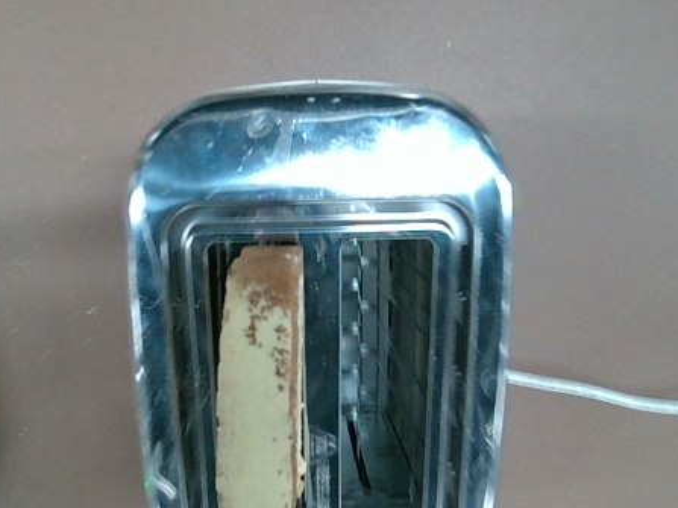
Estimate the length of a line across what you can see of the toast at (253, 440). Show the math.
True size ~ 2.0 cm
Opposite edges: (216, 440), (304, 440)
Size in pixels = 304 - 216 = 88 px
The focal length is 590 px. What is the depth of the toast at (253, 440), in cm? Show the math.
Distance = focal length * true size / size in pixels = 590 * 2.0 / 88 = 13.4 cm
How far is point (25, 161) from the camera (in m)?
0.385
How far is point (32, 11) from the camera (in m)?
0.363
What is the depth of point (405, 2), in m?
0.366
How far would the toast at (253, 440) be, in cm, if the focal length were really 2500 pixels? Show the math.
Distance = focal length * true size / size in pixels = 2500 * 2.0 / 88 = 56.8 cm
